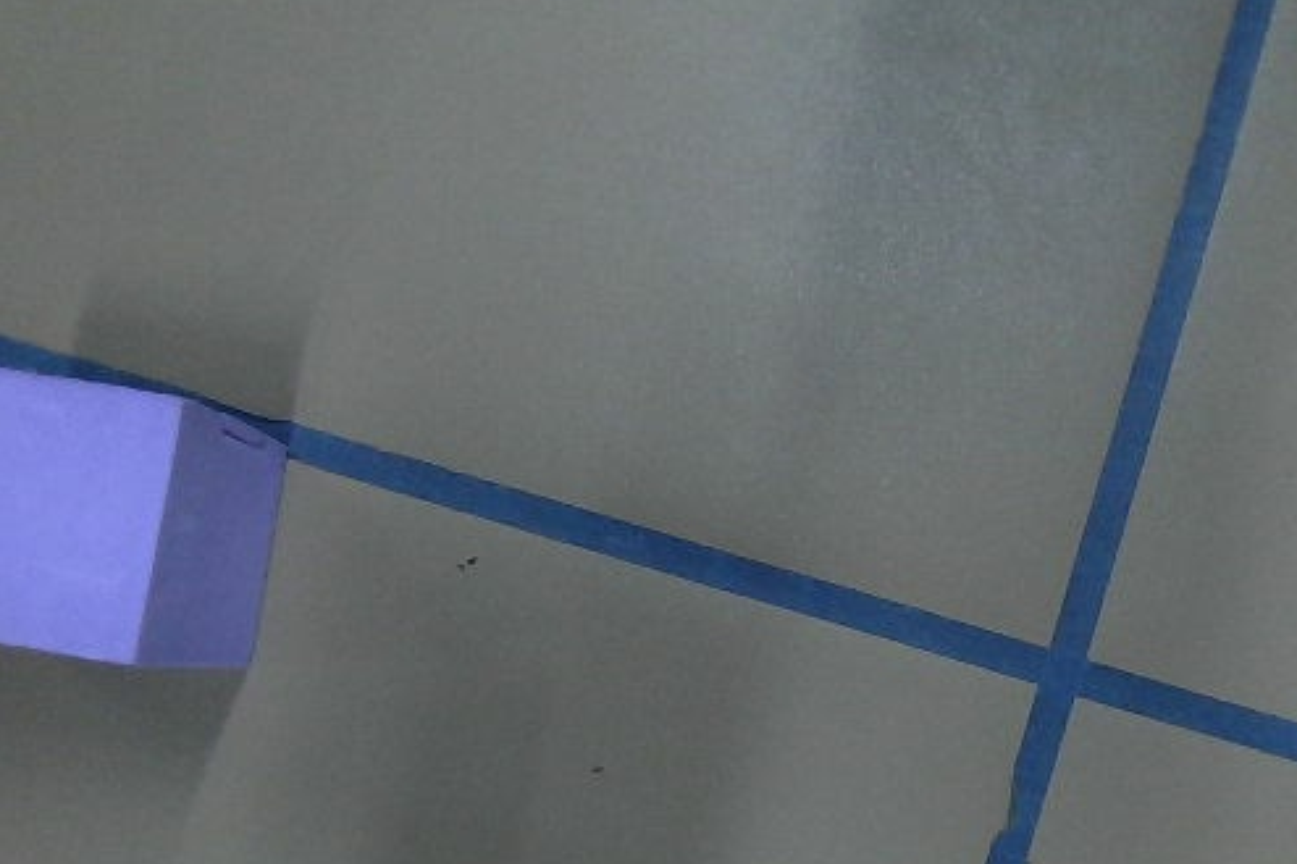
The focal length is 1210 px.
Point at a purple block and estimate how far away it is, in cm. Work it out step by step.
Position in the image: (95, 521)
Edge pixels: (63, 652), (106, 387)
Span in the image = sqrt((106 - 63)^2 + (652 - 387)^2) = 268 px
Physical span ≈ 5.9 cm
Depth = focal length * physical span / span in the image = 1210 * 5.9 / 268 = 26.6 cm
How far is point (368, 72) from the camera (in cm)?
33.4
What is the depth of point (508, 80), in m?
0.334
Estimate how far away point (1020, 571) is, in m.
0.326
